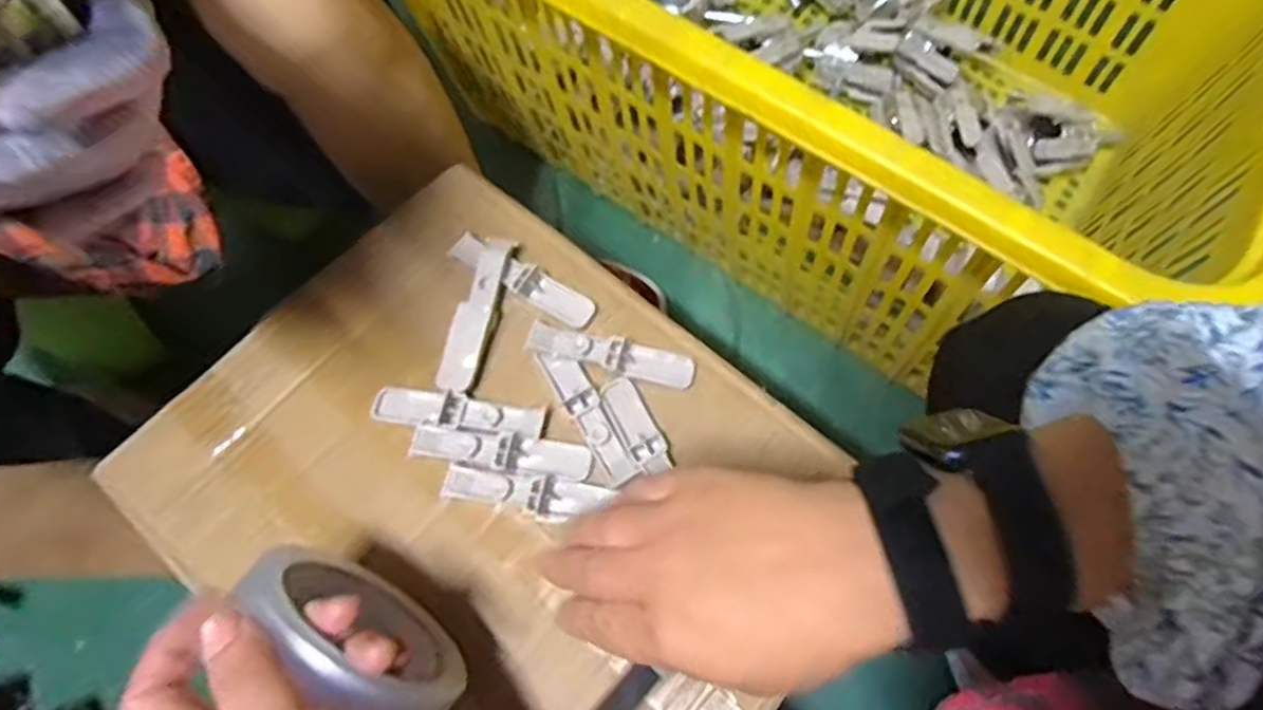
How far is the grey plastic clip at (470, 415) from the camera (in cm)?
41.6
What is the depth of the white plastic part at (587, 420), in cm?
41.5
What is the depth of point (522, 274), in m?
0.45
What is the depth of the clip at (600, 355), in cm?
43.0
